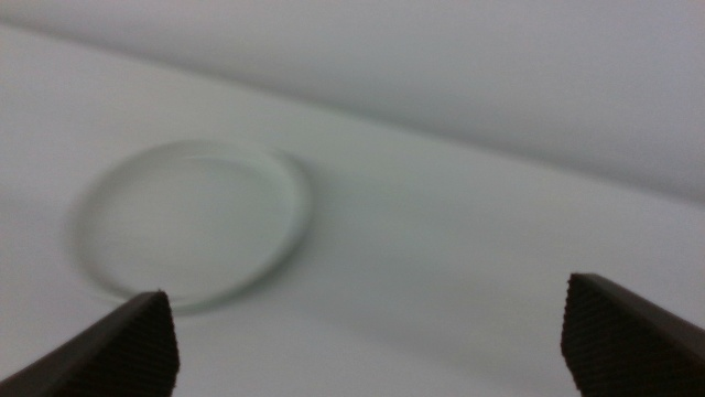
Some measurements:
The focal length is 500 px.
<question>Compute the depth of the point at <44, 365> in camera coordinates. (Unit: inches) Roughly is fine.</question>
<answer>Approximately 3 inches.</answer>
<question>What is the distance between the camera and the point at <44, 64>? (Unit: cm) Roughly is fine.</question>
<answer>It's 59 centimetres away.</answer>
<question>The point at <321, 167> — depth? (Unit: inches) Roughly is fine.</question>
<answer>Maybe 20 inches.</answer>
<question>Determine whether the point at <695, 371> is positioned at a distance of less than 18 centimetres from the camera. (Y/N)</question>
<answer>Y</answer>
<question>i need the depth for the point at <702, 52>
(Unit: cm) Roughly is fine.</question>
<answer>Roughly 46 centimetres.</answer>
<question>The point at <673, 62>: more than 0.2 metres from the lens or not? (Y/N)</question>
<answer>Y</answer>
